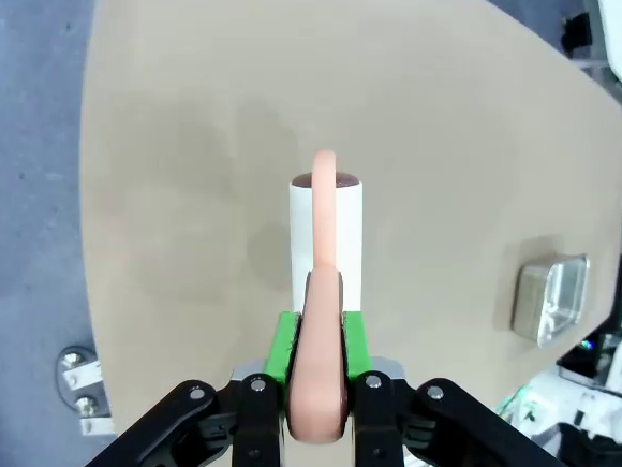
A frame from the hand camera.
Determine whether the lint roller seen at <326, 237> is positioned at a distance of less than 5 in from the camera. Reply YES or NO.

NO

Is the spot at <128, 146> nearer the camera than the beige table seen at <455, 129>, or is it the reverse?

The spot at <128, 146>

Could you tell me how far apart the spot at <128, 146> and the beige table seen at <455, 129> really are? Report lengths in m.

About 0.329 m

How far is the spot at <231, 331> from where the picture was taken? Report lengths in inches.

About 11.6 in

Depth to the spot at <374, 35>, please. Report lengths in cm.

About 32.7 cm

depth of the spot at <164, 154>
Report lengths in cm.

About 25.1 cm

